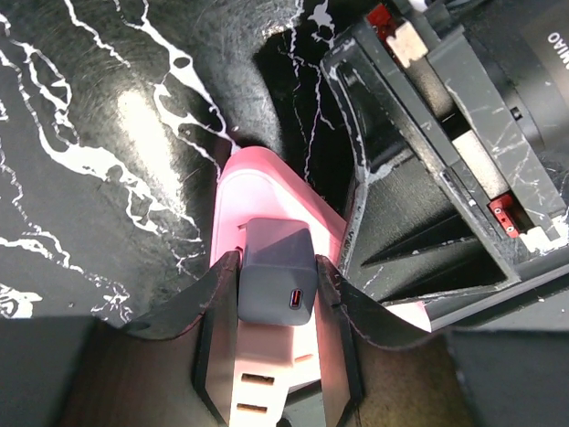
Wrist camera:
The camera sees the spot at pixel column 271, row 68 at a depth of 16.7 centimetres.
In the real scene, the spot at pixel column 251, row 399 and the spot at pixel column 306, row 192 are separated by 8.7 centimetres, point to point.
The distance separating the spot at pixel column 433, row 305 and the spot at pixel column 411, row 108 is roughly 20.1 centimetres.
